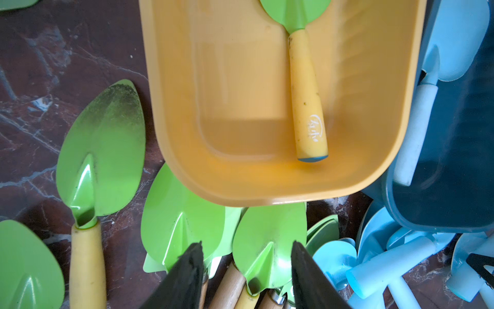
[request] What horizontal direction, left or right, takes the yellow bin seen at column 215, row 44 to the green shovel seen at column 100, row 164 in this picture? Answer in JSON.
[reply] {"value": "left"}
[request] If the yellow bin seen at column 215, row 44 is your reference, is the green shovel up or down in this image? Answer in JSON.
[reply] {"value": "down"}
